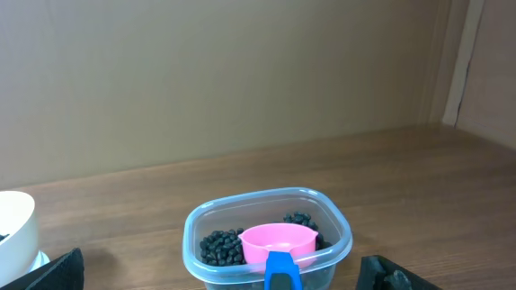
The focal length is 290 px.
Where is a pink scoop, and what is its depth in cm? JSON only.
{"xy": [289, 238], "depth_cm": 30.7}
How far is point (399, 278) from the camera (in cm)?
7.7
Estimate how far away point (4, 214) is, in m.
0.36
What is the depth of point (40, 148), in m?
0.60
